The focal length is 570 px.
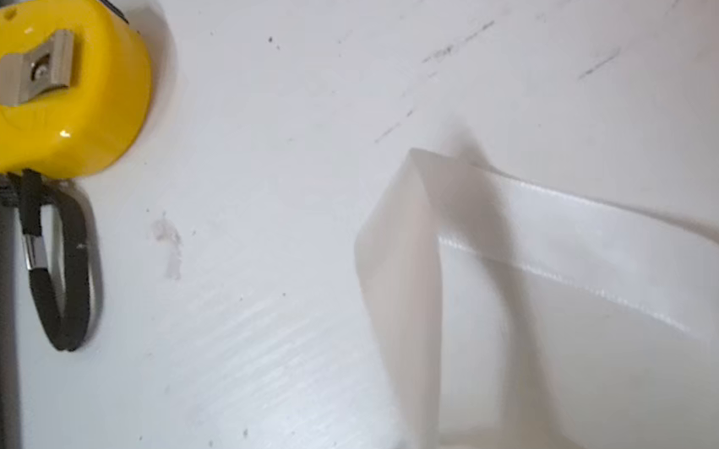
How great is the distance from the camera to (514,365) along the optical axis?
13.0cm

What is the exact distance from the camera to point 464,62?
16.2cm

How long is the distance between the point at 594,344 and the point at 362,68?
100 millimetres

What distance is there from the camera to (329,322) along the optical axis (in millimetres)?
156

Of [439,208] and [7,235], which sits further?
[7,235]

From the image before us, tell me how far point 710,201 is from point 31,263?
0.676 feet

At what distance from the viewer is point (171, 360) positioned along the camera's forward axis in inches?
6.87

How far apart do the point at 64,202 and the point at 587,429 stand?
179 millimetres

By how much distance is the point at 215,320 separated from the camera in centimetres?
17.2

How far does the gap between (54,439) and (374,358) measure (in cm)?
11.2

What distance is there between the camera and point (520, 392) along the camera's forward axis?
128mm

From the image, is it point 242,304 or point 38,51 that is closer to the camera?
point 242,304

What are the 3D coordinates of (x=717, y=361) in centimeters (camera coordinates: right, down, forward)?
(7.7, 2.8, 11.5)

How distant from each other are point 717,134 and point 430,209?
0.231 ft

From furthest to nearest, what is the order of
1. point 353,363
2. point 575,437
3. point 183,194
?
point 183,194, point 353,363, point 575,437

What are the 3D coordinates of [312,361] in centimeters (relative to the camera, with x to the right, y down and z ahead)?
(-1.2, 3.6, 15.5)

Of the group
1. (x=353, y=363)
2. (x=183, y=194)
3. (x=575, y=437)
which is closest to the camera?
(x=575, y=437)

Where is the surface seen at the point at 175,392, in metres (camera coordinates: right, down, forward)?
(-0.054, 0.048, 0.171)

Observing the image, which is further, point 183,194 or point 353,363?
point 183,194

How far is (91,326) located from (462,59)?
141mm

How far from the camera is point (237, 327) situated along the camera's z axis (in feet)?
0.550

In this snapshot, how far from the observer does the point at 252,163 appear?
0.181m

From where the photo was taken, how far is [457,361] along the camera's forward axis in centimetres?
13.6
